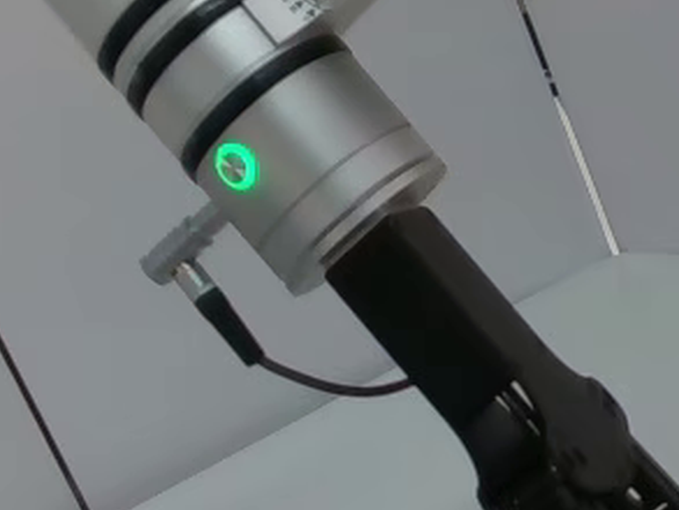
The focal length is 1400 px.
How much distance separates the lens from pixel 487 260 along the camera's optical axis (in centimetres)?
98.0

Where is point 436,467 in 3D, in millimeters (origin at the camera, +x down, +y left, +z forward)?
(112, -51, 736)

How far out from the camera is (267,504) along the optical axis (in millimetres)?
795

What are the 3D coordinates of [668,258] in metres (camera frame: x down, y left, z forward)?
(0.002, -0.223, 0.936)

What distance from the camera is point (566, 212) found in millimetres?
993

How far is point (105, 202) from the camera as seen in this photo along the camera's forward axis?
35.55 inches

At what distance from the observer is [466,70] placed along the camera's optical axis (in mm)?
963

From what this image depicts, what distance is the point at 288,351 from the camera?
94.5cm

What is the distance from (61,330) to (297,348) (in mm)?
151

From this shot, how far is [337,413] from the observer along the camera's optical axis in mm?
900

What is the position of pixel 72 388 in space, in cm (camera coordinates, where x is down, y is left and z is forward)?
(8.4, 16.6, 91.0)

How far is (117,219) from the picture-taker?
90.6 cm

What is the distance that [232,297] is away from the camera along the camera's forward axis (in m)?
0.935
